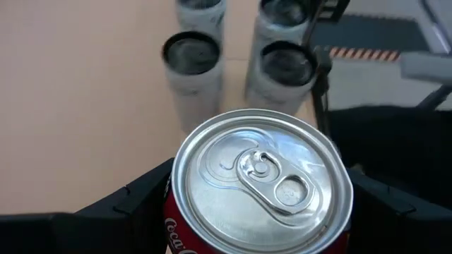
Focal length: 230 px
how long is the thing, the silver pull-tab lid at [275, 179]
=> 0.027 m.
